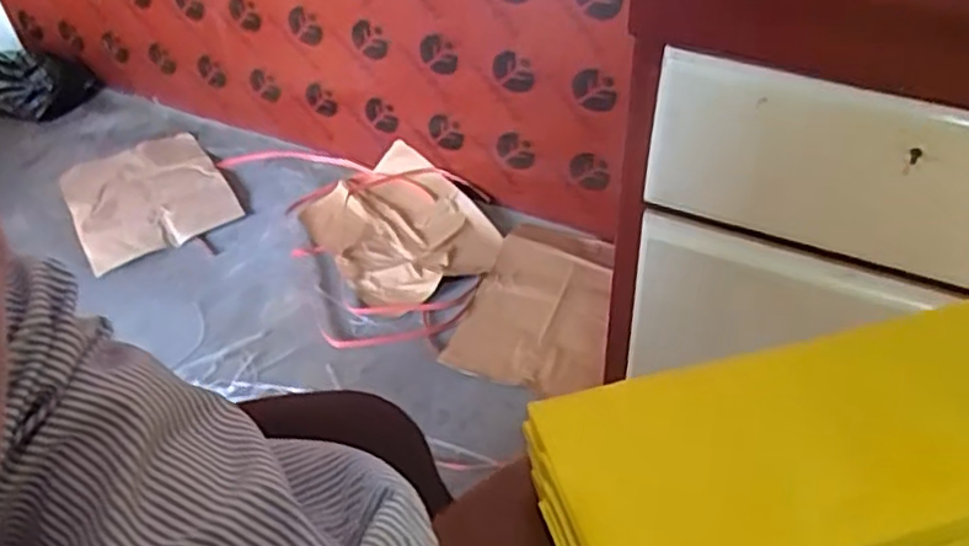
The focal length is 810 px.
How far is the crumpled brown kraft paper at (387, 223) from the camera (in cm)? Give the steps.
Endpoints: (396, 140), (487, 272)
Actual span ≈ 27.5 cm
Span in the image = √((487 − 396)² + (272 − 140)²) = 160 px
Distance from the camera = focal length × actual span ÷ span in the image = 810 × 27.5 ÷ 160 = 139.2 cm
